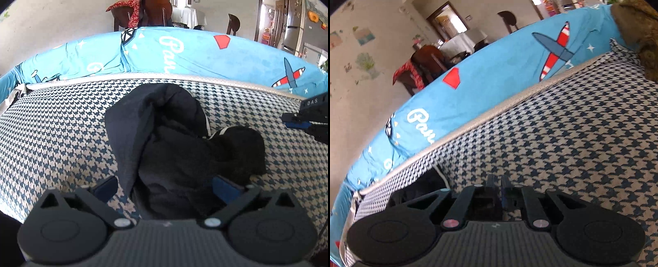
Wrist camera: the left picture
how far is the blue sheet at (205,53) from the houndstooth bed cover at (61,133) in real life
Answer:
20.0 in
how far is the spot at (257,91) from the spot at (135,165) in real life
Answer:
19.5 in
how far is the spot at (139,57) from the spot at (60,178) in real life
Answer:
17.9 in
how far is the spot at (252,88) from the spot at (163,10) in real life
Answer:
51.4 in
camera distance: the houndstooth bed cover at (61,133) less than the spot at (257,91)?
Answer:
Yep
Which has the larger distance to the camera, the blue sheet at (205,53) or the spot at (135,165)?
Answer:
The blue sheet at (205,53)
